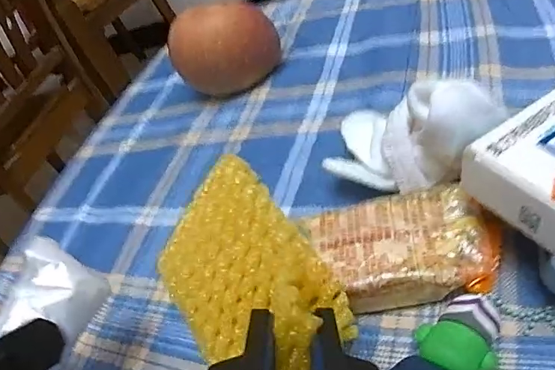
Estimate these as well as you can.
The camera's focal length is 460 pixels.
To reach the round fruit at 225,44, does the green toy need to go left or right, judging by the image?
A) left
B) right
A
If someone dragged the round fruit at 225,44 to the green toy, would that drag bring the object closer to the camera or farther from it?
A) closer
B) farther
A
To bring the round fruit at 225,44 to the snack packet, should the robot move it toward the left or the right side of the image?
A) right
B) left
A
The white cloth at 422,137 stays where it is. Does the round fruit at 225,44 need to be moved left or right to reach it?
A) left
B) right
B
